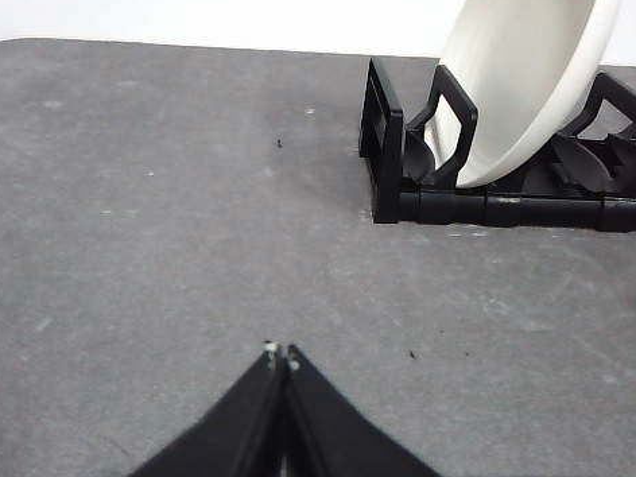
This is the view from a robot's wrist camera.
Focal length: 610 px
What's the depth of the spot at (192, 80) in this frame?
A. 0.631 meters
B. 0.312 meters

A.

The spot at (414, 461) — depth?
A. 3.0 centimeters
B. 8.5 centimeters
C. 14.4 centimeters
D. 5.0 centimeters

B.

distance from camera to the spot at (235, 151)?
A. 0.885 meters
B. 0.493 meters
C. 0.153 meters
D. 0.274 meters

B.

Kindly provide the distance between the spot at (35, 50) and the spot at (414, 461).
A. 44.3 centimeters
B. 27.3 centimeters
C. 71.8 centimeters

C.

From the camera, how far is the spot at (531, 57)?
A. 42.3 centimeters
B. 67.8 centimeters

A.

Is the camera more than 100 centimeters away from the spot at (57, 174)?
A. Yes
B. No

B.

